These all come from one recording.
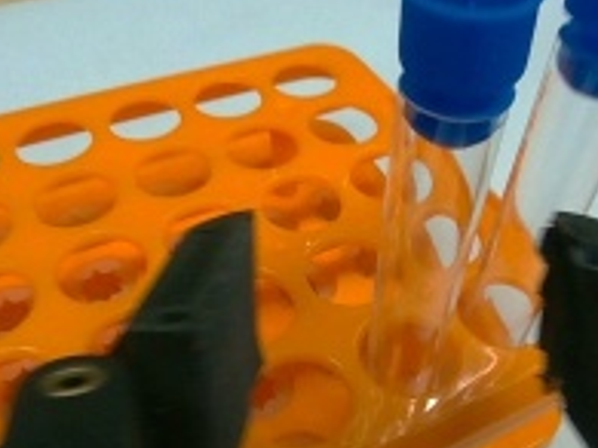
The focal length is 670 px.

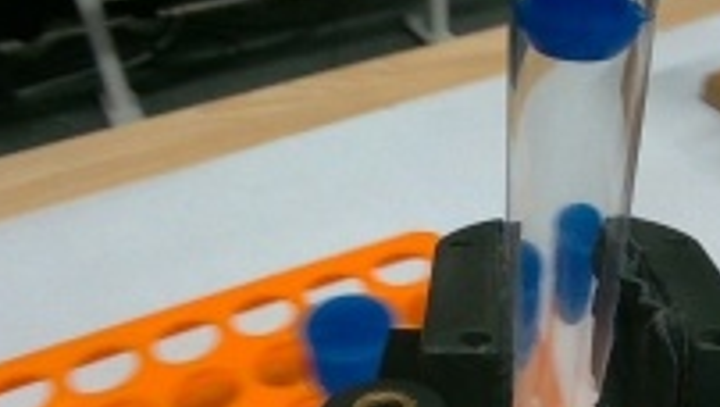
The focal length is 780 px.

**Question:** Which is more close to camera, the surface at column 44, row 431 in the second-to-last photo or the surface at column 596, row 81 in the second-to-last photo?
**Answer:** surface at column 44, row 431 in the second-to-last photo

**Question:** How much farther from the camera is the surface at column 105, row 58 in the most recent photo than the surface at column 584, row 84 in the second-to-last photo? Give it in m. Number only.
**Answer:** 1.592

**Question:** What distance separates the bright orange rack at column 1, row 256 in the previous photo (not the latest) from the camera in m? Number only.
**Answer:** 0.140

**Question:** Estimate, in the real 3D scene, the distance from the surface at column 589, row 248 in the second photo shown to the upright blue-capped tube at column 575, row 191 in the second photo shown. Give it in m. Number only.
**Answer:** 0.007

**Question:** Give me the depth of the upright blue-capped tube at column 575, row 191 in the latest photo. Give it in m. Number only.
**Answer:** 0.069

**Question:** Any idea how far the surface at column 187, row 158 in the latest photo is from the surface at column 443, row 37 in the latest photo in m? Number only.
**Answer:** 1.568

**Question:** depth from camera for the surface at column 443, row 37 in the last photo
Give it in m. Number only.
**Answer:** 1.934

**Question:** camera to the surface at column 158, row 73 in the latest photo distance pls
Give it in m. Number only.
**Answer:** 1.939

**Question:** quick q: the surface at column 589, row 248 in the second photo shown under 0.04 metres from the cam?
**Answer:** no

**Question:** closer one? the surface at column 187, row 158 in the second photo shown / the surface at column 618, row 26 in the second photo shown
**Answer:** surface at column 618, row 26 in the second photo shown

